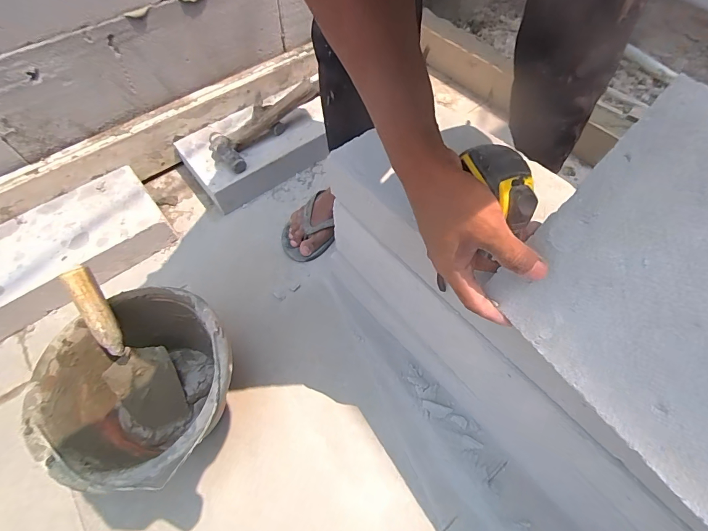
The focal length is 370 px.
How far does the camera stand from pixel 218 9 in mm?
736

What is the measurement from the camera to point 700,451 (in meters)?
0.238

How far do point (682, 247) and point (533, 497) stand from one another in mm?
461

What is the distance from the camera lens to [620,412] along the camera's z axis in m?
0.266

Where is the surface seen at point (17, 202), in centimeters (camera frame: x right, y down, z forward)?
(-66.4, -12.5, 72.2)

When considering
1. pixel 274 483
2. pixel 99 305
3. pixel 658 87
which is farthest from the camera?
pixel 658 87

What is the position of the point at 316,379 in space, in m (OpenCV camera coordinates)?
(-0.066, 0.198, 0.635)

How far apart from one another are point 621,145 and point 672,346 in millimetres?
141

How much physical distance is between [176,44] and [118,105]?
170 mm

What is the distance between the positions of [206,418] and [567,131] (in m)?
0.727

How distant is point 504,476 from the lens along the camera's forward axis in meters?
0.549

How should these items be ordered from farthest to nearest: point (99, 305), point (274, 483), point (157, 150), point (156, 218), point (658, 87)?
point (658, 87) > point (157, 150) > point (156, 218) > point (274, 483) > point (99, 305)

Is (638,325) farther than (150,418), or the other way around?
(150,418)

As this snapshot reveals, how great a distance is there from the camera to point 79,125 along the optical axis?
723mm

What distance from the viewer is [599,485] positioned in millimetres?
406

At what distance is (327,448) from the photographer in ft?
1.892

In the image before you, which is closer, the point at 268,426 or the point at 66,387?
the point at 66,387

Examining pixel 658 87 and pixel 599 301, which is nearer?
pixel 599 301

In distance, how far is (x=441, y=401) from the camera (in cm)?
60.0

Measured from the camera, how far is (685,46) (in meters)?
1.020

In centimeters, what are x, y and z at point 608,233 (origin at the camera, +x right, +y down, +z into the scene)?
(18.5, -2.3, 26.6)

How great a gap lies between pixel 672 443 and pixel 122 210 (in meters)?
0.870

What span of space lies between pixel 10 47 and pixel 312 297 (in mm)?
640
